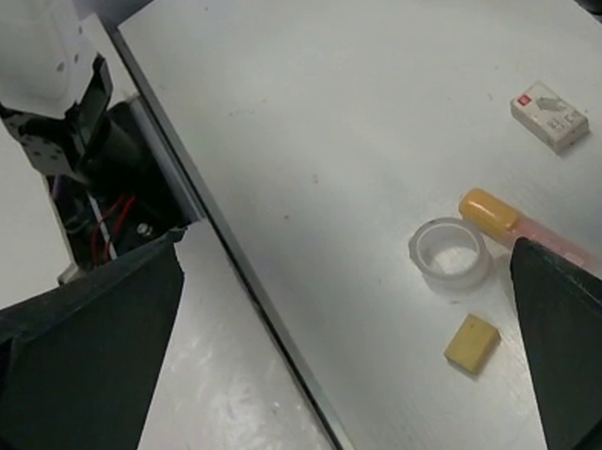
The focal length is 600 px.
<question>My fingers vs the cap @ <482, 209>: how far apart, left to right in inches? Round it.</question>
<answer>Laterally, the cap @ <482, 209> lies away from the gripper tips by 3 inches to the right.</answer>
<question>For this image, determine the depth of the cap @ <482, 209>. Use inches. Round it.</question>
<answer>Seen from the camera, the cap @ <482, 209> lies at a depth of 17 inches.</answer>
